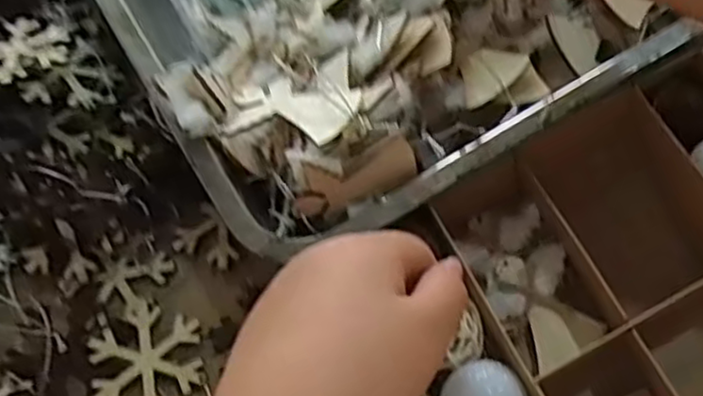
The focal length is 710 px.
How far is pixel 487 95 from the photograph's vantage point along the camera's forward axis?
356 mm

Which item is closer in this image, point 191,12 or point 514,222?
point 514,222

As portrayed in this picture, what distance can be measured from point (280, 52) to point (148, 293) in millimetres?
139

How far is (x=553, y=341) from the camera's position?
1.085ft

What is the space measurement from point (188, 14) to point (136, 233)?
145 mm

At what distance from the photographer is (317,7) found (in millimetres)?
424

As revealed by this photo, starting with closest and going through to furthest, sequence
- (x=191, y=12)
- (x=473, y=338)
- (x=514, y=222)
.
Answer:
(x=473, y=338) < (x=514, y=222) < (x=191, y=12)

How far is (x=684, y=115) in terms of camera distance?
35.1cm

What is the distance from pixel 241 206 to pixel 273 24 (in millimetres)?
96

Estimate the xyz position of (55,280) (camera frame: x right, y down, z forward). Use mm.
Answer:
(-147, 42, 386)

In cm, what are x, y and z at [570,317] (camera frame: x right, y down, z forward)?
(10.7, 5.8, 33.2)

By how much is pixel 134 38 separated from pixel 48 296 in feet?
0.45

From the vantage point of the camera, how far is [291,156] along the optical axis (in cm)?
32.0

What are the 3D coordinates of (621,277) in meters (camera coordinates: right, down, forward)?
(0.137, 0.040, 0.344)

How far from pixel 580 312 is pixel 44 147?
290 mm

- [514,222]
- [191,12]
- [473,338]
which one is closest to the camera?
[473,338]

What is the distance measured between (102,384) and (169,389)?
0.101 ft

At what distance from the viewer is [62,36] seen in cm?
41.3

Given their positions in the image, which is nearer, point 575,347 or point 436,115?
point 575,347

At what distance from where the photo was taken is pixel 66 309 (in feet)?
1.25

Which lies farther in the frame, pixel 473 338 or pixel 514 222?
pixel 514 222

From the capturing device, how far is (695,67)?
0.35 metres

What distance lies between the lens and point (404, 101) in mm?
341
